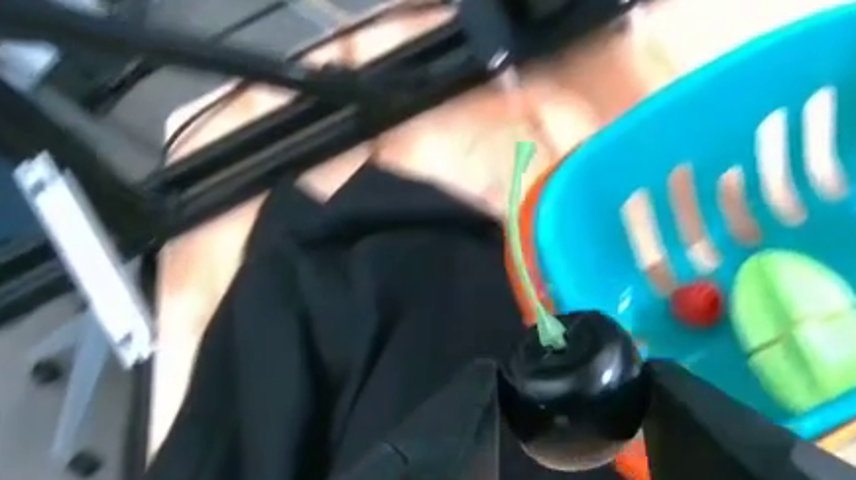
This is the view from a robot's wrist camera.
Prompt: Compare the dark cherry at pixel (577,386) with the black cloth at pixel (368,303): which one is closer to the camera?
Response: The dark cherry

Prompt: How wide is the dark cherry at pixel (577,386) from the gripper's point of view?
Response: 0.9 inches

Prompt: For this image, determine the depth of the green stem at pixel (551,333).
Response: 4.0 inches

Prompt: Depth of the basket at pixel (766,158) from the viewer?
Response: 12.9 inches

